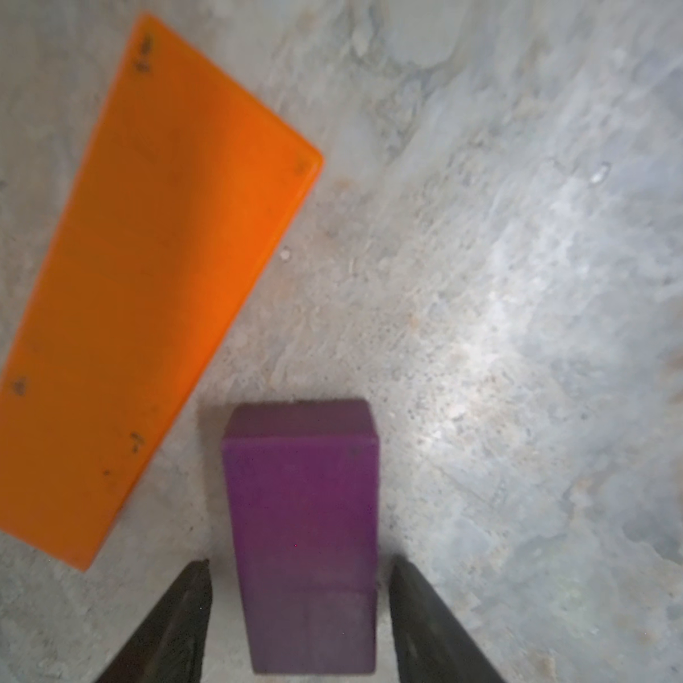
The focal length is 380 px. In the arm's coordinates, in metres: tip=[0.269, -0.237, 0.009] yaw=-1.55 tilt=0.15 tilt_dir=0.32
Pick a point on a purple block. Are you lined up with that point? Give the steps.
Purple block: at (323, 605)
Going straight down, the gripper lands at: (302, 575)
Offset right in the picture ≈ 0.005 m
Offset up in the picture ≈ 0.006 m, after correcting for the viewing angle (in raw pixels, the point is below the landing spot)
Picture right, in the arm's axes = (cos(yaw), sin(yaw)) = (cos(-1.55), sin(-1.55)) = (0.021, -1.000)
Picture up, in the arm's axes = (-sin(yaw), cos(yaw)) = (1.000, 0.021)
Move = offset right × picture right + offset up × picture up = 0.005 × (0.021, -1.000) + 0.006 × (1.000, 0.021) = (0.006, -0.005) m
New position = tip + move = (0.269, -0.237) + (0.006, -0.005) = (0.275, -0.242) m
Distance to move = √(0.006² + (-0.005)²) = 0.008 m
Lined up (within 0.02 m)? 0.008 < 0.02, so yes
